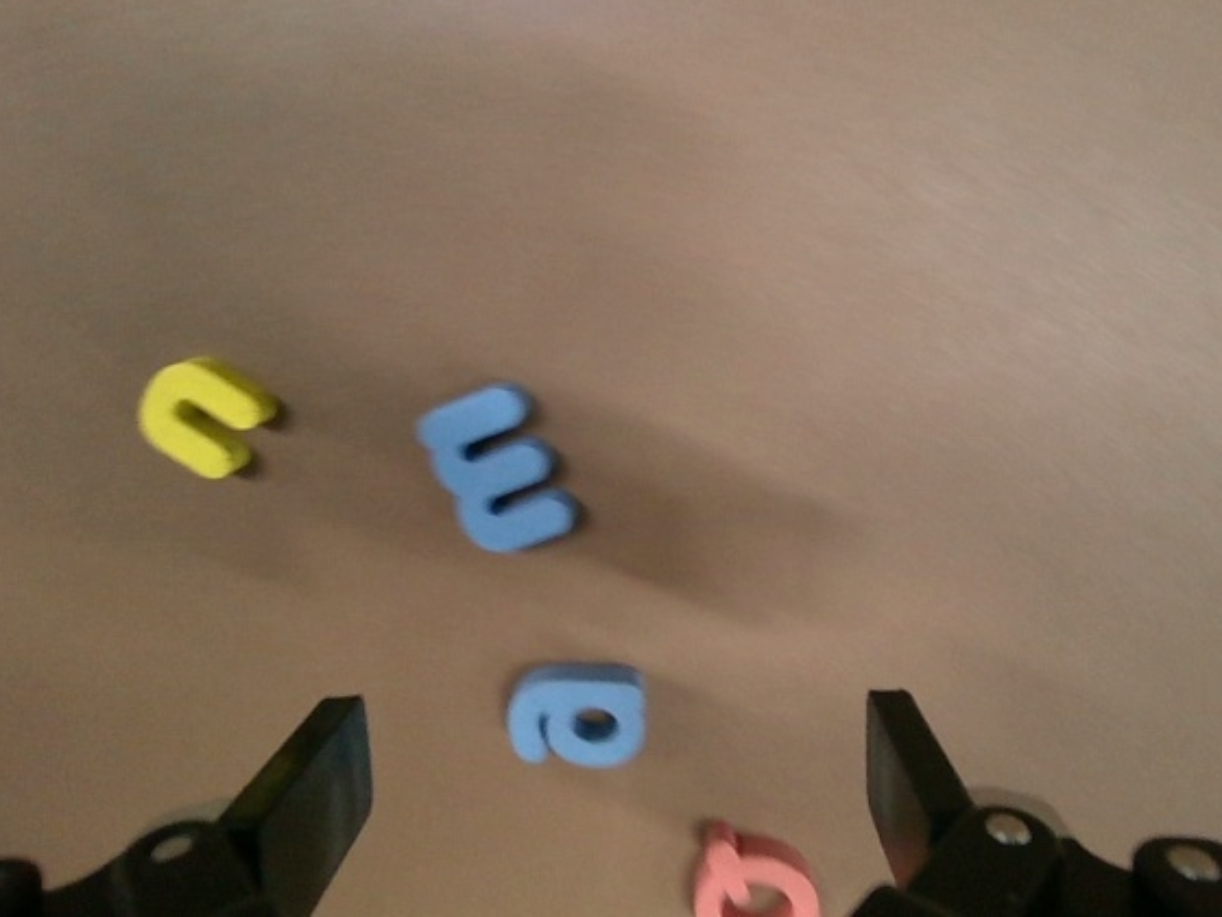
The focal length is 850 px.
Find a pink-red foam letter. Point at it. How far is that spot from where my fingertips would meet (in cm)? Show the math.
Where the fingertips would meet: pixel (619, 704), depth ~ 16.4 cm
Pink-red foam letter: pixel (756, 876), depth ~ 21.4 cm
Ahead = object depth - fingertip depth = 21.4 - 16.4 = 5.0 cm
Right of the fingertips ~ 3.2 cm
Down from the fingertips ~ 6.3 cm
Distance = sqrt(ahead**2 + right**2 + down**2) = sqrt(5.0**2 + 3.2**2 + 6.3**2) = 8.7 cm
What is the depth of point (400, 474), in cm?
19.9
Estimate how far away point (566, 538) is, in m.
0.201
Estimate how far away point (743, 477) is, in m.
0.195
